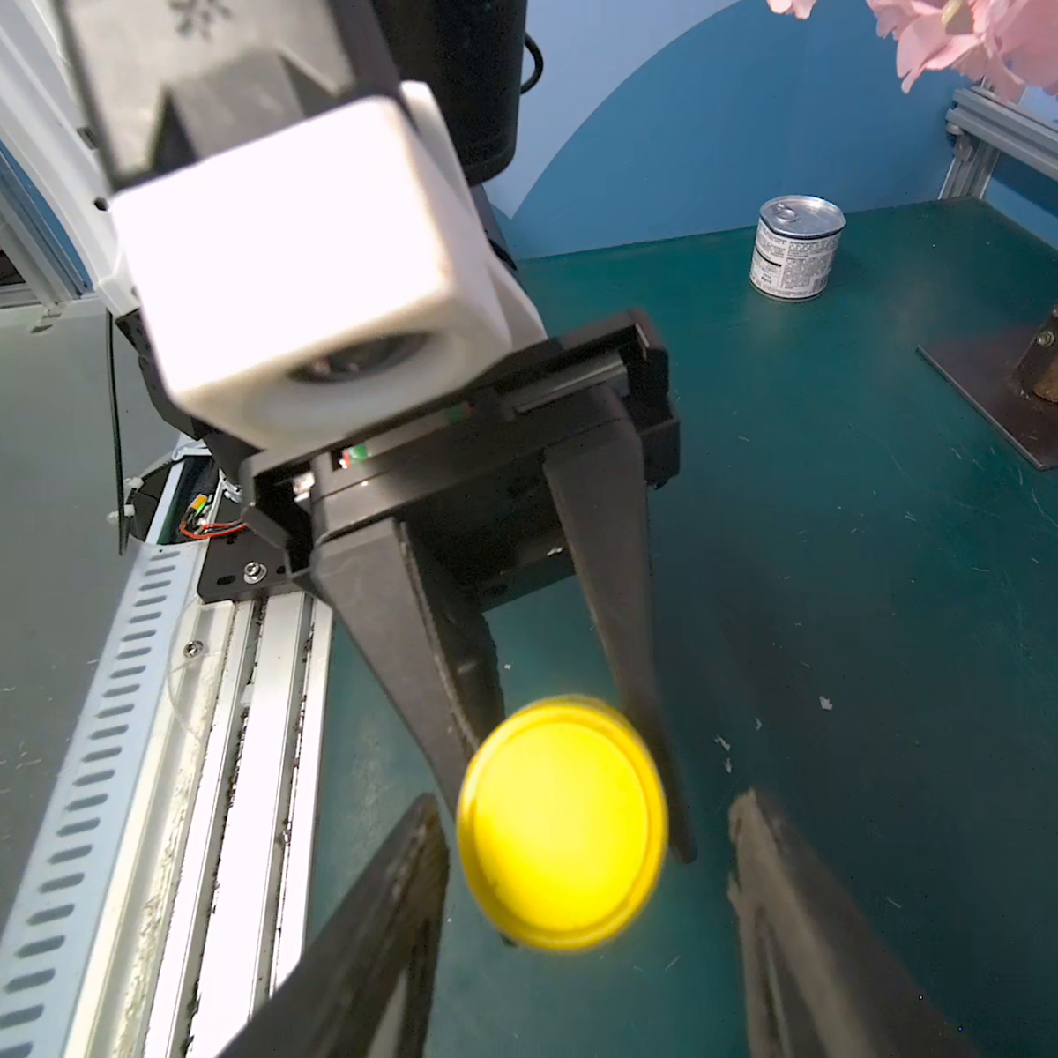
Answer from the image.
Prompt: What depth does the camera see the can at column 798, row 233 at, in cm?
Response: Its depth is about 53.7 centimetres.

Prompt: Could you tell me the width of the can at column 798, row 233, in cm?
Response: Probably around 7.2 centimetres.

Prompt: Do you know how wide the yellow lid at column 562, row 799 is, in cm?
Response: That'd be about 3.3 centimetres.

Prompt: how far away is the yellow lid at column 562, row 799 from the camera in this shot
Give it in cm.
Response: The camera is 9.2 centimetres from the yellow lid at column 562, row 799.

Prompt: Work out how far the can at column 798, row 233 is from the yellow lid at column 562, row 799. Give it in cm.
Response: The distance is about 55.6 centimetres.

